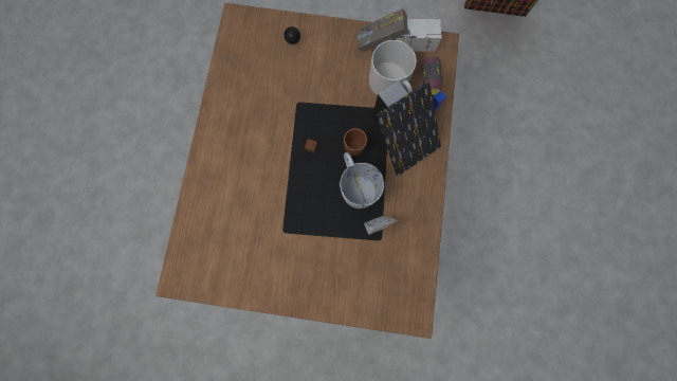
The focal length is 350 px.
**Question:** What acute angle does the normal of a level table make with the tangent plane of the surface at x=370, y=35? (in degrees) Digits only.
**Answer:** 53

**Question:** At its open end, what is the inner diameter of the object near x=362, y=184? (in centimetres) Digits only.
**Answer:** 8.5

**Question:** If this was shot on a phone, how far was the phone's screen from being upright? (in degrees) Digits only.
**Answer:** 79

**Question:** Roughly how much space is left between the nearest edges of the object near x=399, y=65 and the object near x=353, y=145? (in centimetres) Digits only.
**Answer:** 11.8

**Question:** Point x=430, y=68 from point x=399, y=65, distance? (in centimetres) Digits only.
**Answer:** 7.7

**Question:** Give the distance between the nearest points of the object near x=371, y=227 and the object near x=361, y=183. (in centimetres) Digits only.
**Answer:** 3.1

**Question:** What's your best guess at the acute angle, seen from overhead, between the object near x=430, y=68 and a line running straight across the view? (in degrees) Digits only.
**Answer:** 88

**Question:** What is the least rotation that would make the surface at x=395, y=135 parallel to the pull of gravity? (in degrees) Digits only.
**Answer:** 36

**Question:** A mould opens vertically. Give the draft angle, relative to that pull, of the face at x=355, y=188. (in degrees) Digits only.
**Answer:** 90

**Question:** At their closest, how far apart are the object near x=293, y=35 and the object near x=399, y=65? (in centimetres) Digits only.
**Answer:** 18.6

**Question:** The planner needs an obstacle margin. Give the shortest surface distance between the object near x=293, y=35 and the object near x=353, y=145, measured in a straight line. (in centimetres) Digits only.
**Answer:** 27.0

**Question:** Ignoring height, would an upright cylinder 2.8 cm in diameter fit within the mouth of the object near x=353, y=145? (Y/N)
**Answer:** Y

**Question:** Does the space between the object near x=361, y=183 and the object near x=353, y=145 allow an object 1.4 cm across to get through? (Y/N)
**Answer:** N

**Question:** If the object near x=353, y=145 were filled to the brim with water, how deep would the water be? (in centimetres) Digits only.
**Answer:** 6.1

